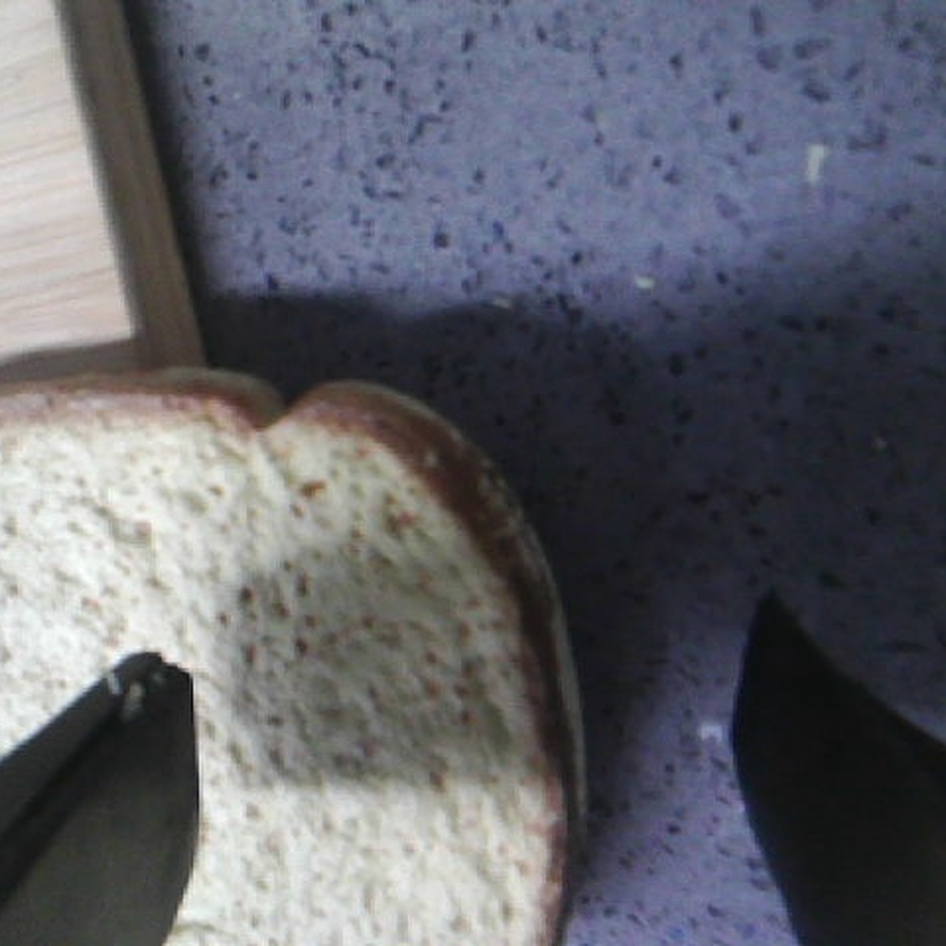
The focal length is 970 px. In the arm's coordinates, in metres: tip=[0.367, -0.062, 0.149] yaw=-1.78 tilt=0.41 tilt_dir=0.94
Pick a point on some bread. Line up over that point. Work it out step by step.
Bread: pixel (341, 576)
Where the gripper would land: (487, 688)
Gap right in the picture ≈ -0.019 m
Gap up in the picture ≈ 0.014 m
Picture right, in the arm's axes = (cos(yaw), sin(yaw)) = (cos(-1.78), sin(-1.78)) = (-0.208, -0.978)
Picture up, in the arm's axes = (-sin(yaw), cos(yaw)) = (0.978, -0.208)
Move = gap right × picture right + gap up × picture up = -0.019 × (-0.208, -0.978) + 0.014 × (0.978, -0.208) = (0.018, 0.016) m
Goal = tip + move = (0.367, -0.062) + (0.018, 0.016) = (0.385, -0.046) m
Length of the move = √(0.018² + 0.016²) = 0.024 m
Lined up already (within 0.02 m)? 0.024 ≥ 0.02, so no
